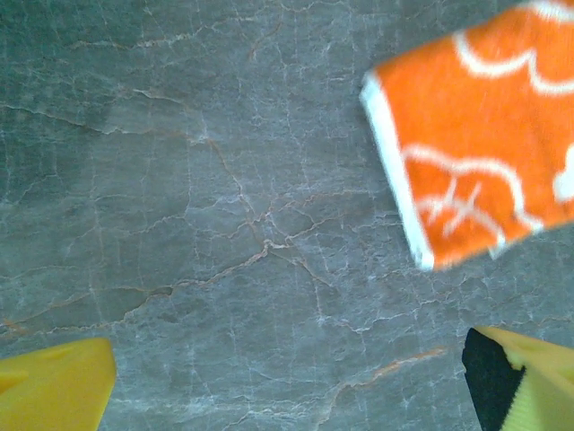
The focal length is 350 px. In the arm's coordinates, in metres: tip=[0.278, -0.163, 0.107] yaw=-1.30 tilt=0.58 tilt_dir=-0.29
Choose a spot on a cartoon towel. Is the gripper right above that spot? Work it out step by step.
Cartoon towel: pixel (471, 111)
Where the gripper would land: (228, 288)
Error right in the image ≈ 0.133 m
Error up in the image ≈ 0.095 m
Image right, in the arm's axes = (cos(yaw), sin(yaw)) = (cos(-1.30), sin(-1.30)) = (0.267, -0.964)
Image up, in the arm's axes = (-sin(yaw), cos(yaw)) = (0.964, 0.267)
Move = error right × image right + error up × image up = 0.133 × (0.267, -0.964) + 0.095 × (0.964, 0.267) = (0.127, -0.103) m
New position = tip + move = (0.278, -0.163) + (0.127, -0.103) = (0.405, -0.266) m
Length of the move = √(0.127² + (-0.103)²) = 0.164 m
Lined up (within 0.02 m)? 0.164 ≥ 0.02, so no
